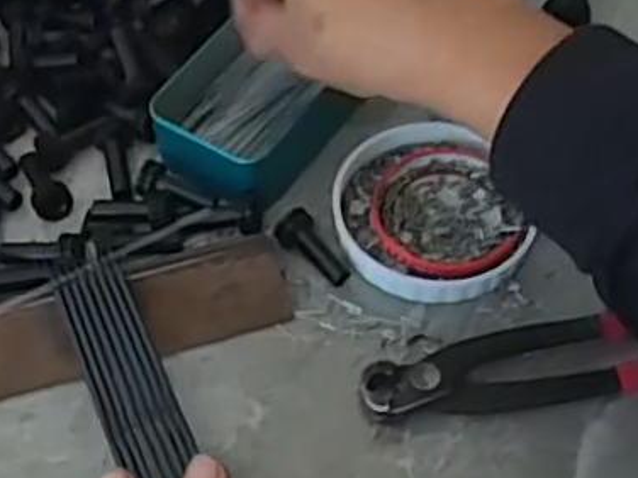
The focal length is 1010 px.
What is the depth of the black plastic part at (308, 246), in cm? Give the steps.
Edges: (287, 212), (339, 287)
Physical span ≈ 3.9 cm
Apparent span = √((339 - 287)² + (287 - 212)²) = 91 px
Distance from the camera = focal length × physical span / apparent span = 1010 × 3.9 / 91 = 43.3 cm
